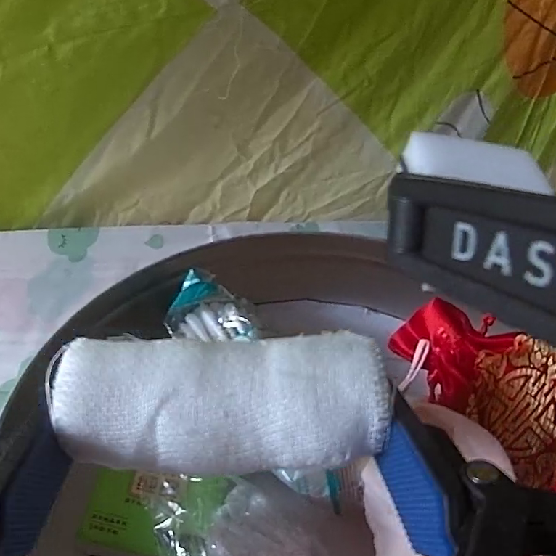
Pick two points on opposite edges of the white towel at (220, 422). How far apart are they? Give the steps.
Physical span ~ 3.0 cm
Edge pixels: (219, 341), (222, 474)
Span in the image = sqrt((222 - 219)**2 + (474 - 341)**2) = 133 px
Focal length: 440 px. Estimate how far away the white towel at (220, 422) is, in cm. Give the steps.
Depth = focal length * physical span / span in the image = 440 * 3.0 / 133 = 9.9 cm
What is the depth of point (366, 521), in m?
0.144
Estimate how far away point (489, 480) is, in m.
0.068
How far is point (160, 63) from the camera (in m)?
0.258
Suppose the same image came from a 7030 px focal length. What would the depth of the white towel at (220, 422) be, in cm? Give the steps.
Depth = focal length * physical span / span in the image = 7030 * 3.0 / 133 = 158.6 cm
